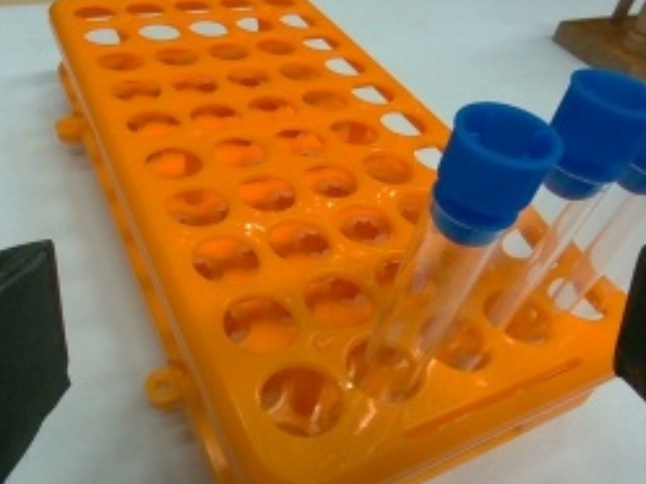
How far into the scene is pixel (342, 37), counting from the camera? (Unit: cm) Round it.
26 cm
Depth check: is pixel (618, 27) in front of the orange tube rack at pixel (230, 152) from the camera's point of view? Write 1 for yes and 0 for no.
0
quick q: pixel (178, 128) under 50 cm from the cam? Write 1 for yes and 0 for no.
1
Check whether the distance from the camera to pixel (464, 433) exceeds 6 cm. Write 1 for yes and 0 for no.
1
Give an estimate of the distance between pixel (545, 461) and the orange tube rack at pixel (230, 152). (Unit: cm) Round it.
14 cm
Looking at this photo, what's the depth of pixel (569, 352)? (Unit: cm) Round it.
15 cm
